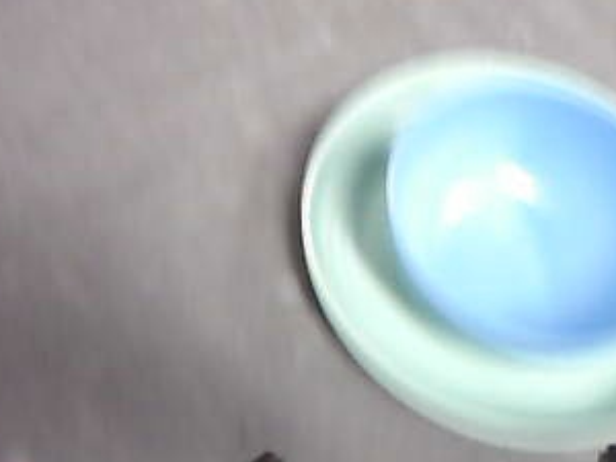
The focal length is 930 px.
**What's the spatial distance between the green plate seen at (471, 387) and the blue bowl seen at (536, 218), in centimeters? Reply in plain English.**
Just about 9.8 centimetres.

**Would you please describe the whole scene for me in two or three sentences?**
A glossy blue bowl sits on a larger pale green dish, and both run off the right side of the photo. They rest on a plain greyish surface that is otherwise mostly bare. The picture is somewhat blurry, and small dark tips are visible at the bottom edge.

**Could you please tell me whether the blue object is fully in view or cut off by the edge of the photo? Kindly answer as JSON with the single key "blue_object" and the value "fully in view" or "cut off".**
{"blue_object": "cut off"}

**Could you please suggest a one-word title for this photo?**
Dishes

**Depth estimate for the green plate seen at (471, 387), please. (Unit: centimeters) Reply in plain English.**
Looks like 38.9 centimetres.

